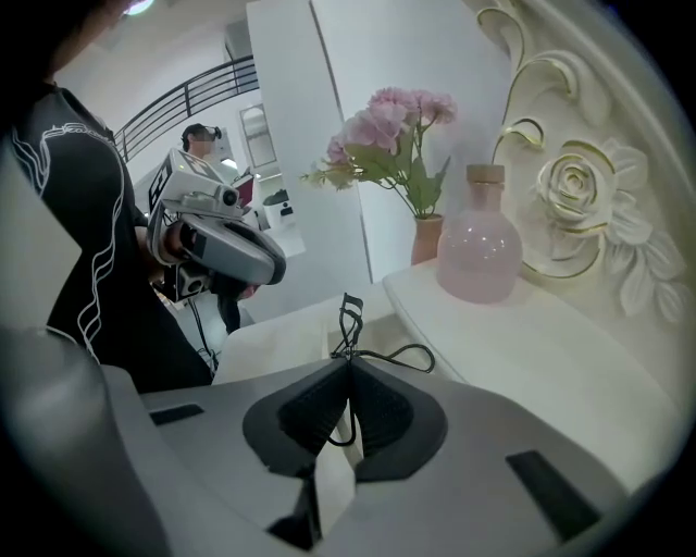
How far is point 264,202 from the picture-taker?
162.5 centimetres

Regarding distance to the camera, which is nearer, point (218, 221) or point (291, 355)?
point (218, 221)

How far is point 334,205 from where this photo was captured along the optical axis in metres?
0.582

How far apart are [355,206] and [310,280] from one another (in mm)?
354

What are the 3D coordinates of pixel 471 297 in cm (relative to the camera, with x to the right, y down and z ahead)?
(10.3, 1.6, 11.8)

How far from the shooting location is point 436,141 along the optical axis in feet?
0.585

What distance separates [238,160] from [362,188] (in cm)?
251.2

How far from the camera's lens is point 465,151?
0.155 meters

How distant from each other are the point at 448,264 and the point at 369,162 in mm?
140

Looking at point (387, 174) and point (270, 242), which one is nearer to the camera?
point (270, 242)

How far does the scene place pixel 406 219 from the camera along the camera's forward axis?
371 millimetres

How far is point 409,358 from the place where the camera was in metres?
0.173

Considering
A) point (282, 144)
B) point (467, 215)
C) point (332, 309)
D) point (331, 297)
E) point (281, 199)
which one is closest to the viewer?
point (467, 215)

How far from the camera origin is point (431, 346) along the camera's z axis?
0.100 meters

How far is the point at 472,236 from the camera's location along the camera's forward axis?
0.111 m

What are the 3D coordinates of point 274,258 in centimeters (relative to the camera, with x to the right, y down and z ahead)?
(-5.9, -1.6, 12.5)

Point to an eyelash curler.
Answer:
(348,314)

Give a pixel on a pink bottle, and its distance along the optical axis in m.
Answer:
(480, 252), 0.107 m

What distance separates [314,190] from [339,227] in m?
0.167
